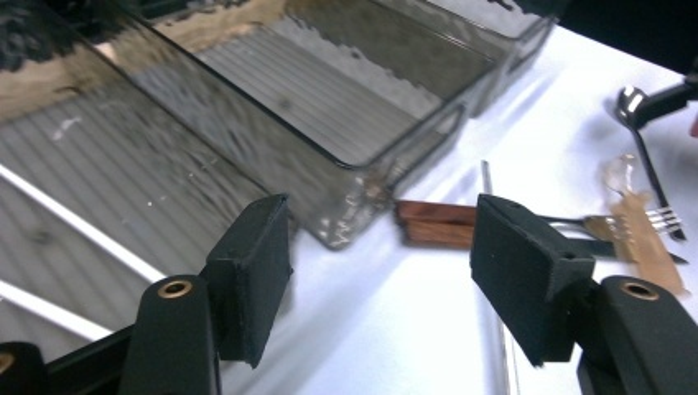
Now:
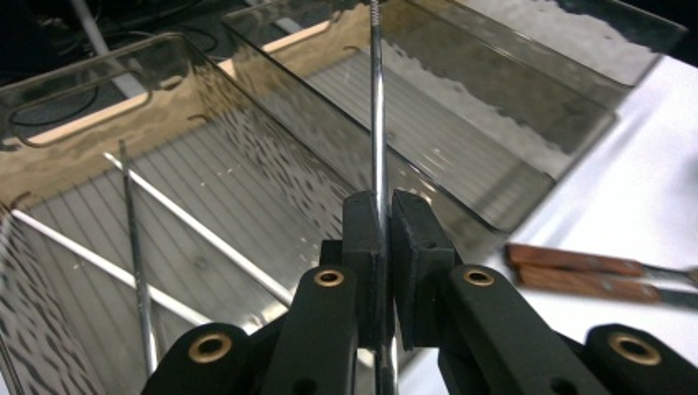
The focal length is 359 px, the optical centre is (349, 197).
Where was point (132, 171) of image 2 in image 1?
out of view
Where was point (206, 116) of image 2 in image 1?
[78, 88]
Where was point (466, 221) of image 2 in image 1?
[319, 160]
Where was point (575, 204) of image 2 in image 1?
[474, 163]
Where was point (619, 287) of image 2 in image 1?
hidden
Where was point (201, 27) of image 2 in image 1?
hidden
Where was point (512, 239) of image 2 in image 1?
[402, 196]
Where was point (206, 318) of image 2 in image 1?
[36, 297]
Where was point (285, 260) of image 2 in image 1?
[150, 232]
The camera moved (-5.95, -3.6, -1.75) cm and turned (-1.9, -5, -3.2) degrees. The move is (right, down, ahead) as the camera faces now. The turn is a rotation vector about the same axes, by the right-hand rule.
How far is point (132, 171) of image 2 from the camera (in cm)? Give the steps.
In image 1: out of view, so can't triangulate
Depth ≈ 26.9 cm
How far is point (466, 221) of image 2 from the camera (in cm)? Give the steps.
In image 1: (319, 160)
Lens distortion: small
Without the rotation = (319, 160) rotated by (1.9, 5, 3.2) degrees = (353, 147)
Parallax in x = 353 − 466 = -113 px
Pixels from centre = 353 − 349 = 4 px
Depth = (focal length × move right − pixels from centre × move ahead) / parallax = (359 × (-5.95) − 4 × (-1.75)) / (-113) = (-2136.05 − (-7)) / (-113) = -2129.05 / (-113) = 18.8 cm
